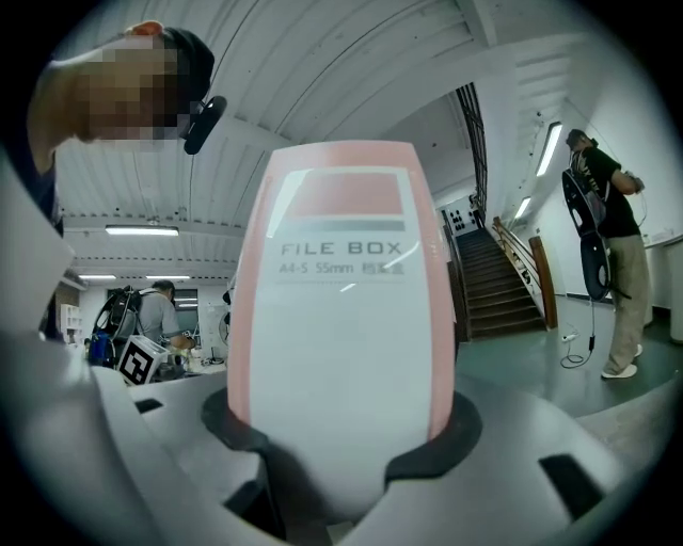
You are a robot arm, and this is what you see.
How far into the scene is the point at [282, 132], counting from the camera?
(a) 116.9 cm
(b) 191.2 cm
(a)
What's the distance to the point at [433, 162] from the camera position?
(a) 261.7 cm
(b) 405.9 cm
(b)
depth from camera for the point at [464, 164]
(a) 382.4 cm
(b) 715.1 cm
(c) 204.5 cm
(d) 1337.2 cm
(a)
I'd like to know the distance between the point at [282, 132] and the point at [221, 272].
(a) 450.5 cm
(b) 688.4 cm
(a)
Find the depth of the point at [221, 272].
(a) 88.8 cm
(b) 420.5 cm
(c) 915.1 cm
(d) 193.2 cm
(b)
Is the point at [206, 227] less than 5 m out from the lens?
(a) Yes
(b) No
(a)
